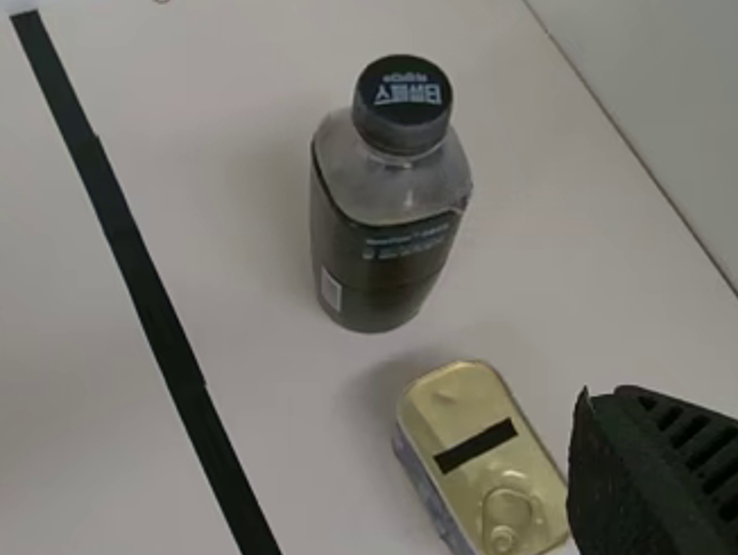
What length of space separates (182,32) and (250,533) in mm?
332

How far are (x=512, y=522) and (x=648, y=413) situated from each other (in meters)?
0.314

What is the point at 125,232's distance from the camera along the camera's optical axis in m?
0.514

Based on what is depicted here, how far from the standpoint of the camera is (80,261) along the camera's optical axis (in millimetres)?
502

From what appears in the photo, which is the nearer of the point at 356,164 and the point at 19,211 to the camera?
the point at 356,164

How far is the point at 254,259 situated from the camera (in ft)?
1.681

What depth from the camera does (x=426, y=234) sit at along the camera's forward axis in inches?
15.98

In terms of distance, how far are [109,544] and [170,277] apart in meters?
0.153

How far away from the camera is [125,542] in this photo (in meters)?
0.426

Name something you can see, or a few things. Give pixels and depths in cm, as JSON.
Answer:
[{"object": "tin", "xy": [449, 411], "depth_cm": 42.7}]

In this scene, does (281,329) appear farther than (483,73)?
No

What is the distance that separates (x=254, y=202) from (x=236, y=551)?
20.6cm

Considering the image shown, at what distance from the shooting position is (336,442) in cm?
46.3

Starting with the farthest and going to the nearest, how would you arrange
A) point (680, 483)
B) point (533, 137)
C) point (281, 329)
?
point (533, 137)
point (281, 329)
point (680, 483)

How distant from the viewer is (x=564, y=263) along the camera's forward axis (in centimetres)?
53.0

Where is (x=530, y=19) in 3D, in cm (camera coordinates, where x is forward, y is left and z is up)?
(62.3, -10.9, 17.3)

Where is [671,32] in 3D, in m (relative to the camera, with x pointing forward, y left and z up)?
(0.512, -0.167, 0.134)

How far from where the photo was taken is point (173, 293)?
0.497 metres
